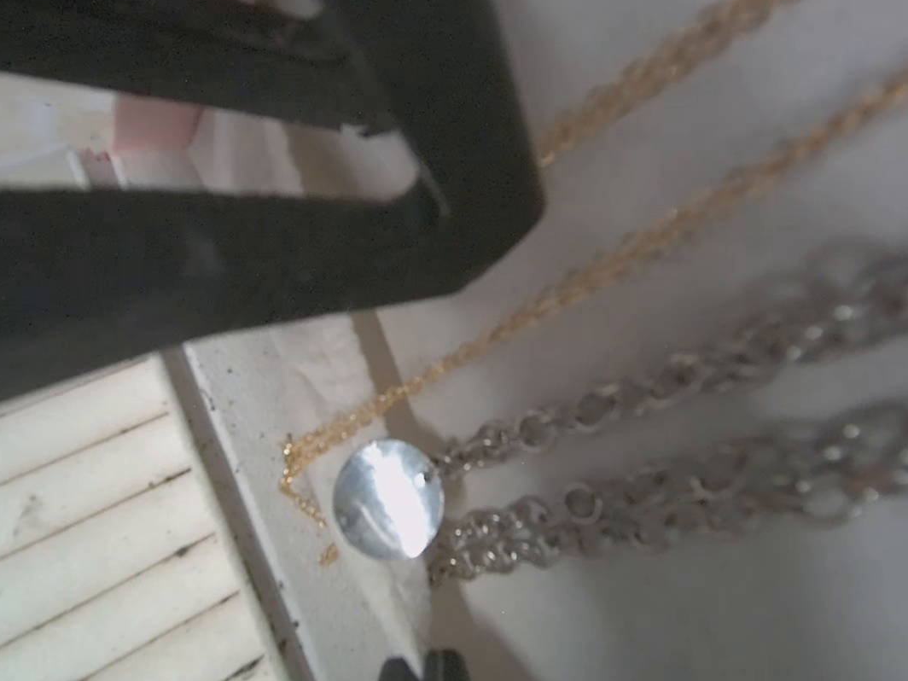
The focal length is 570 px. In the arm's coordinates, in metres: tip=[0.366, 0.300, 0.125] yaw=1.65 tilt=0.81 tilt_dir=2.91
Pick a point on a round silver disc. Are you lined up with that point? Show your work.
Round silver disc: pixel (387, 490)
Going straight down, the gripper lands at: (405, 661)
Offset right in the image: about -0.008 m
Offset up in the image: about 0.026 m
Image right, in the arm's axes = (cos(yaw), sin(yaw)) = (cos(1.65), sin(1.65)) = (-0.079, 0.997)
Image up, in the arm's axes = (-sin(yaw), cos(yaw)) = (-0.997, -0.079)
Move = offset right * image right + offset up * image up = -0.008 * (-0.079, 0.997) + 0.026 * (-0.997, -0.079) = (-0.025, -0.010) m
Goal = tip + move = (0.366, 0.300) + (-0.025, -0.010) = (0.341, 0.290) m
Distance to move = sqrt((-0.025)^2 + (-0.010)^2) = 0.027 m
Lined up (within 0.02 m)? 0.027 >= 0.02, so no
